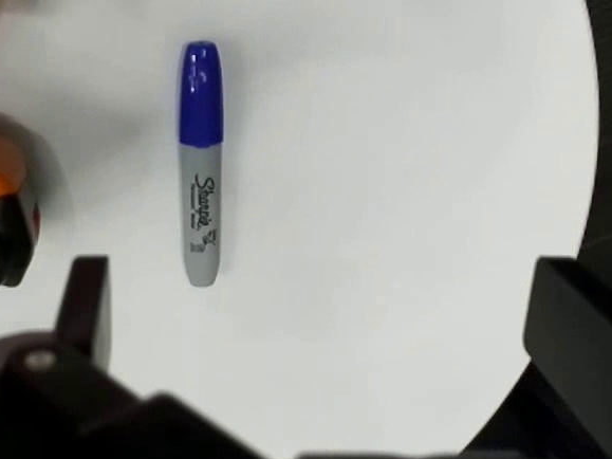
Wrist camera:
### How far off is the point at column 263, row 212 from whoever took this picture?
42.1 centimetres

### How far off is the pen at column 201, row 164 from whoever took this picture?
38.0 centimetres

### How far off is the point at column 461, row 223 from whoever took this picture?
45.3 centimetres

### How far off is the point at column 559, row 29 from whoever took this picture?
41.0 centimetres

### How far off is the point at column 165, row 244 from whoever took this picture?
41.6 centimetres

